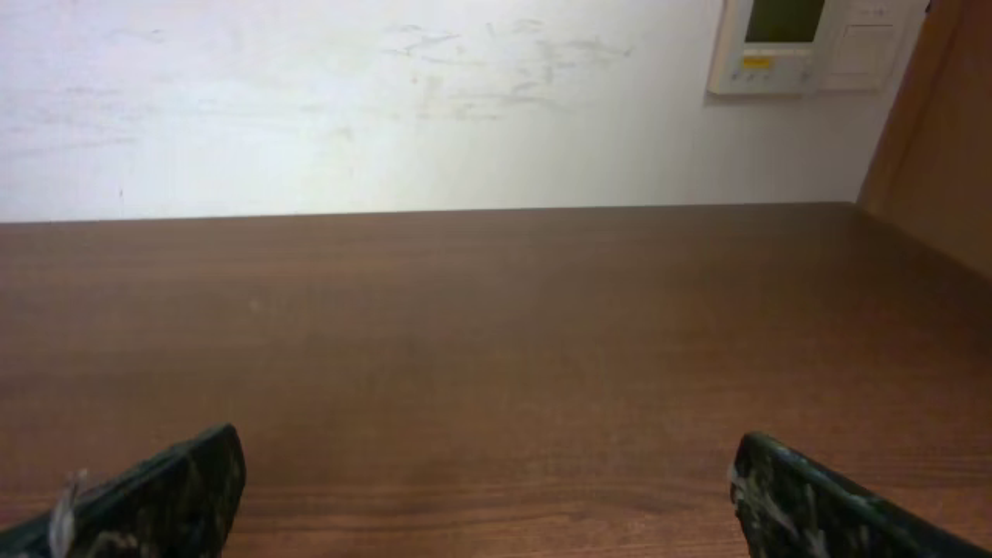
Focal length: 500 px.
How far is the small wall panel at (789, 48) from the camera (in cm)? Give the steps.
Physical size ≈ 13.3 cm
Edge pixels: (716, 48), (830, 48)
Size in the image = 830 − 716 = 114 px
Distance from the camera = focal length × physical size ÷ size in the image = 500 × 13.3 ÷ 114 = 58.3 cm
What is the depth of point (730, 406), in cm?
34.3
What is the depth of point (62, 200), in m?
0.579
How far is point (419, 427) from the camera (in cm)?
32.4
